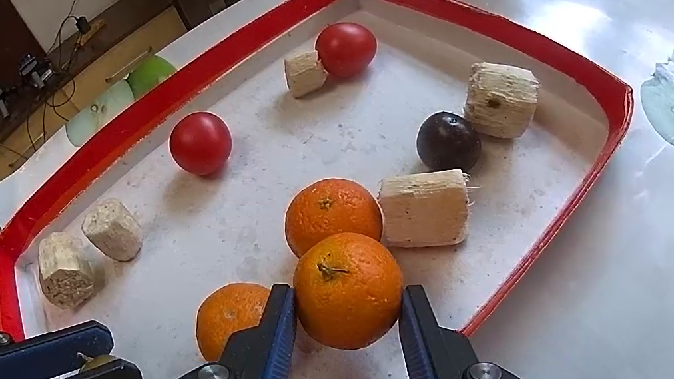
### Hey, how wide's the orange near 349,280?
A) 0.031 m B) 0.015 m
A) 0.031 m

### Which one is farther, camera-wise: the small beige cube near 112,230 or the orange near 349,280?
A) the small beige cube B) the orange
A) the small beige cube

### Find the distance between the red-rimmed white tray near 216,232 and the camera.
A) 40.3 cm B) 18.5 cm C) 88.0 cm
B) 18.5 cm

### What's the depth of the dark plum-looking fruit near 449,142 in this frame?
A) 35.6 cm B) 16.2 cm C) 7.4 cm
B) 16.2 cm

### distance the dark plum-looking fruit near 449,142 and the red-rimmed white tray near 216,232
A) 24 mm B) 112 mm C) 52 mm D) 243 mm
B) 112 mm

